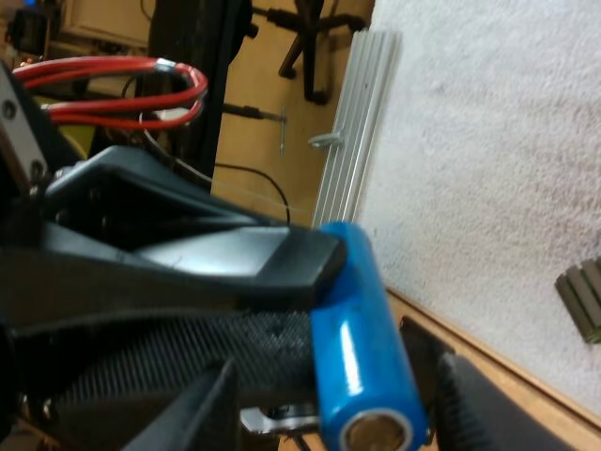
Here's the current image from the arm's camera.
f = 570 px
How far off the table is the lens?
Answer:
approximately 35.2 cm
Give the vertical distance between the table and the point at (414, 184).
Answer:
approximately 0.0 cm
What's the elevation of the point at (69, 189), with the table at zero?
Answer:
approximately 33.9 cm
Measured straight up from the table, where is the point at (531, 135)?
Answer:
approximately 0.0 cm
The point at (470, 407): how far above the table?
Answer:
approximately 29.0 cm
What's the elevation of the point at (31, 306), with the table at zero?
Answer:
approximately 34.5 cm
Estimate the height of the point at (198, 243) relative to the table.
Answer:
approximately 31.2 cm
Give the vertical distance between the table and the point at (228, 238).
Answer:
approximately 30.5 cm
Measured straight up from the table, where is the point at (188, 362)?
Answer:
approximately 31.0 cm
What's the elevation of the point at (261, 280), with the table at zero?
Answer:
approximately 30.2 cm
